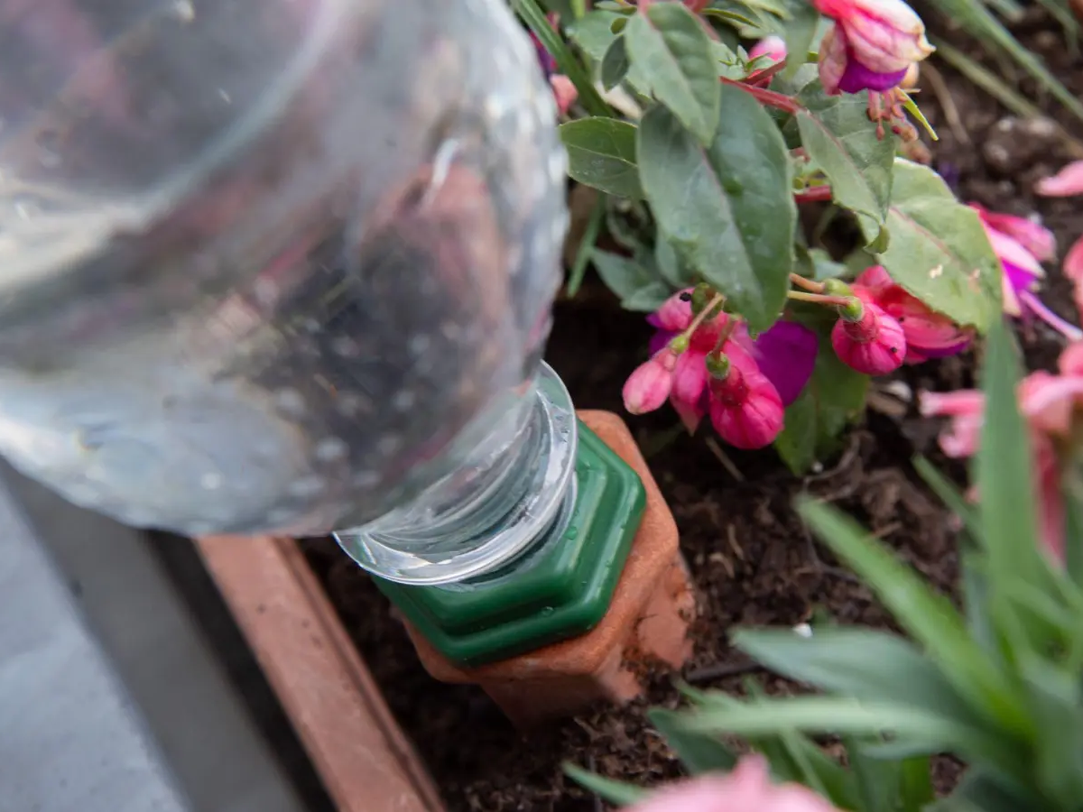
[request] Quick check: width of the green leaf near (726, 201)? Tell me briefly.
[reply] Approximately 0.02 m.
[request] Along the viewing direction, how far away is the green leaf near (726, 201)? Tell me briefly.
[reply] Estimated at 0.21 m.
